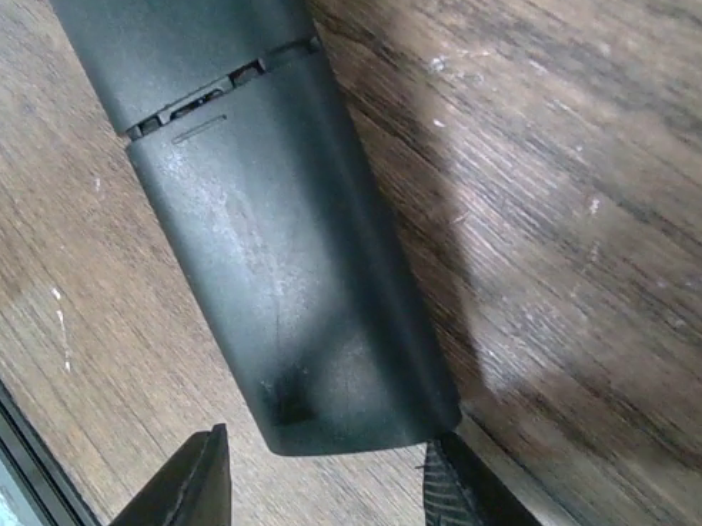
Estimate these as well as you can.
Question: In this photo, does the surface at <638, 57> lie less than 3.5 cm from the point the shot was taken from? (yes/no)
Answer: no

Question: In this photo, does the surface at <652, 23> lie less than 14 cm from the point the shot was taken from? (yes/no)
Answer: yes

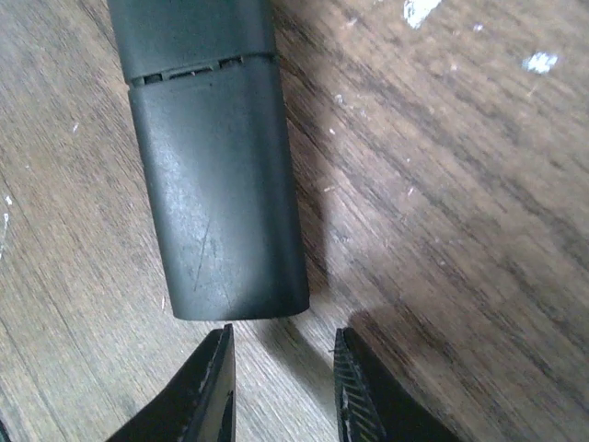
Question: In this photo, does the surface at <578, 243> lie less than 11 cm from the point the shot was taken from? (yes/no)
Answer: yes

Question: In this photo, does the surface at <286, 113> lie less than 20 cm from the point the shot was taken from? (yes/no)
Answer: yes

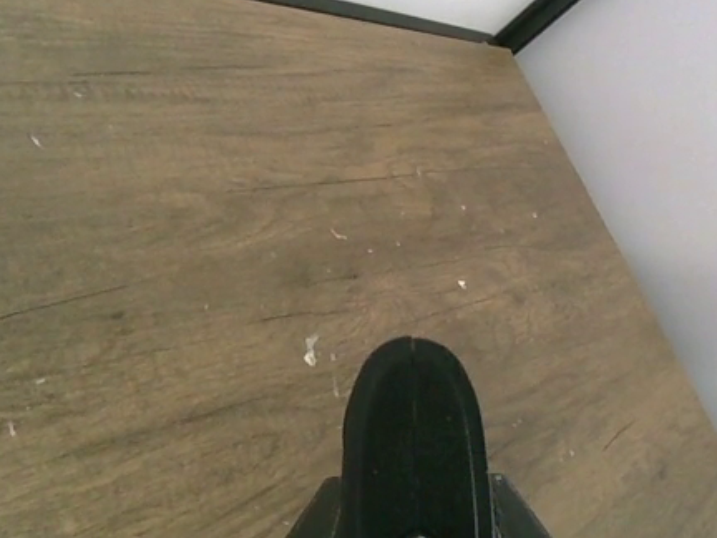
Question: In this photo, does the surface at <372, 309> lie less than 70 cm from the point the shot was taken from? (yes/no)
Answer: yes

Question: In this photo, does the surface at <199, 218> lie less than 20 cm from the point the shot was taken from? (yes/no)
Answer: no

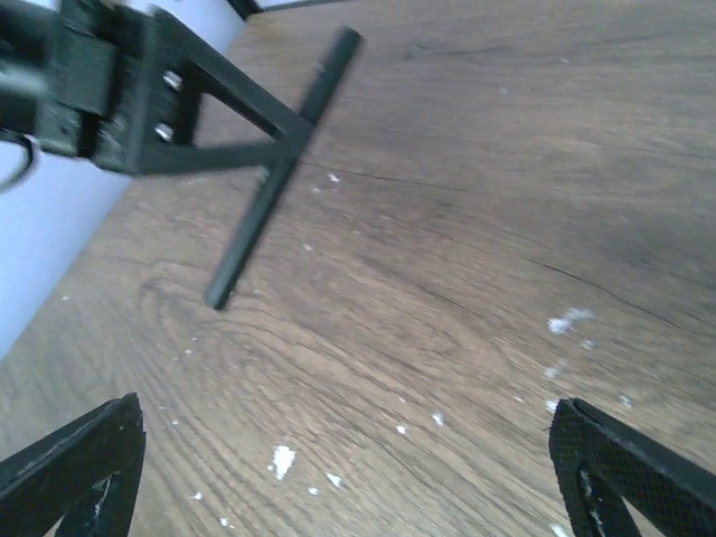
Question: In this photo, does the surface at <529, 163> lie less than 20 cm from the point the shot was taken from? (yes/no)
Answer: no

Question: In this photo, does the surface at <310, 92> lie less than 10 cm from the point the shot was taken from? (yes/no)
Answer: no

